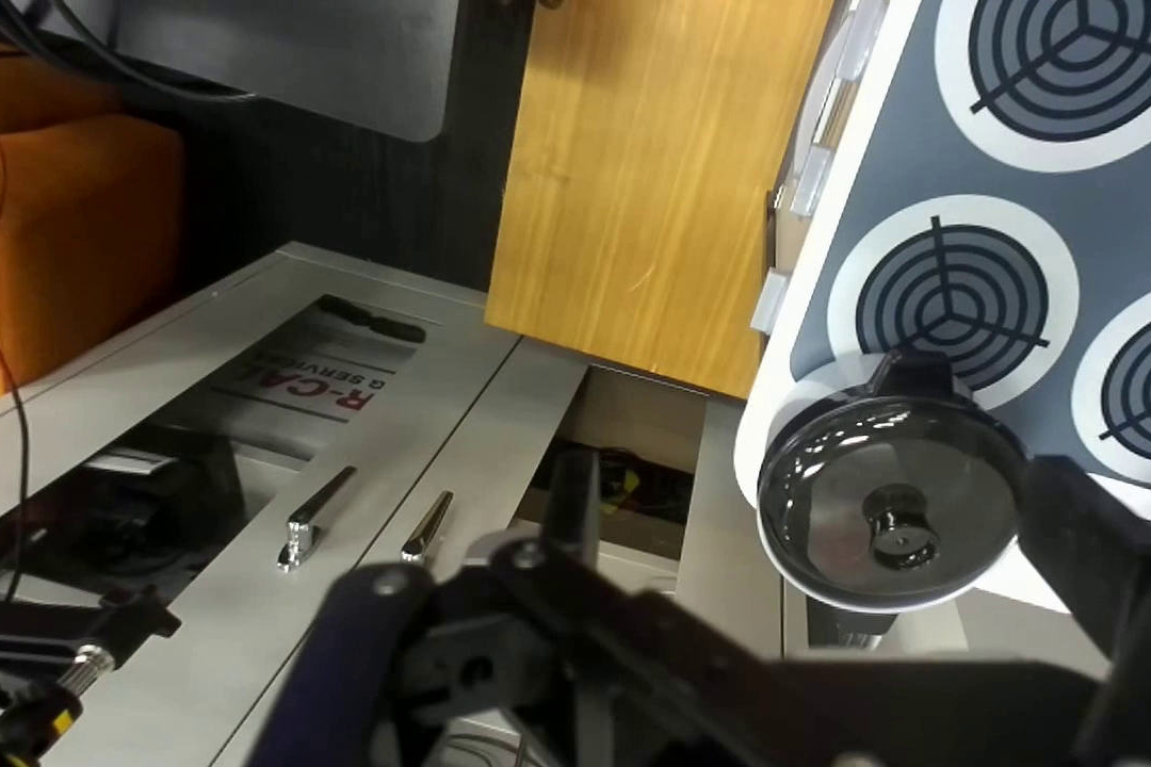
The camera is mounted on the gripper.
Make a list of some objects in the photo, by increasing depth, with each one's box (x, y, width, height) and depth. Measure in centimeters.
1. gray metal panel: [14, 0, 444, 142], 48.7 cm
2. wooden board: [486, 0, 343, 396], 86.1 cm
3. gray metal panel: [676, 398, 106, 260], 86.5 cm

